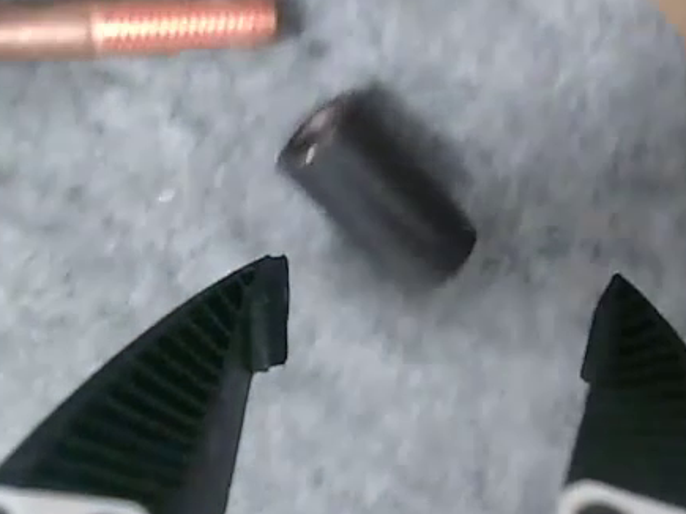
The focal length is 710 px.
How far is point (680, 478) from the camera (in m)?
0.080
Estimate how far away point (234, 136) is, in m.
0.131
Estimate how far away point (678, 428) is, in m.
0.088
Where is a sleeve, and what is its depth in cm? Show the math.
Pixel: (379, 186)
Opposite edges: (314, 110), (464, 263)
Span in the image = √((464 - 314)² + (263 - 110)²) = 214 px
Actual span ≈ 3.8 cm
Depth = focal length × actual span / span in the image = 710 × 3.8 / 214 = 12.6 cm
